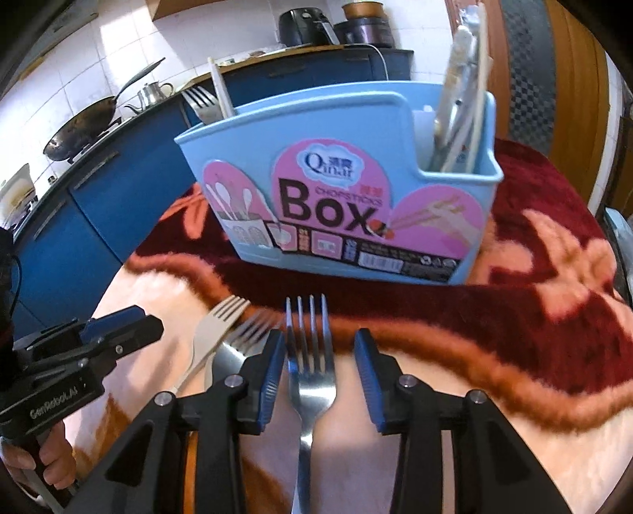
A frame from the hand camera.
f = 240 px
The light blue utensil box located at x=340, y=190 appears at a camera distance of 112 millimeters.
The depth of the steel fork located at x=249, y=332 is 140 millimeters.
Of the cream plastic fork located at x=214, y=328 and the point at x=441, y=208, the one sitting further away is the cream plastic fork located at x=214, y=328.
